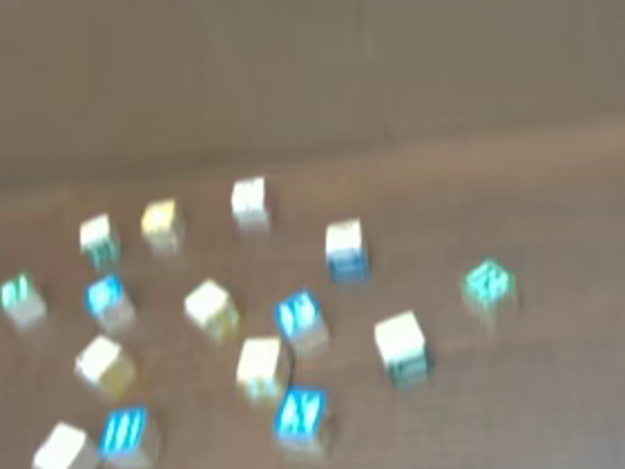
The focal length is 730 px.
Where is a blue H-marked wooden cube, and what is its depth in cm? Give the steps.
Location: (130, 432)
Edge pixels: (101, 441), (159, 441)
Size in pixels = 159 - 101 = 58 px
Real size ≈ 4.0 cm
Distance from the camera = focal length * real size / size in pixels = 730 * 4.0 / 58 = 50.3 cm
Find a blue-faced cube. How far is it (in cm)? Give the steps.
Location: (300, 313)
Edge pixels: (288, 298), (316, 354)
Size in pixels = sqrt((316 - 288)^2 + (354 - 298)^2) = 63 px
Real size ≈ 4.7 cm
Distance from the camera = focal length * real size / size in pixels = 730 * 4.7 / 63 = 54.5 cm
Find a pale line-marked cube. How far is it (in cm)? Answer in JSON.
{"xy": [65, 456], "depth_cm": 50.7}
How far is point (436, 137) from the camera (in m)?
0.712
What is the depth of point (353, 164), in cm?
71.6
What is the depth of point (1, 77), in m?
0.790
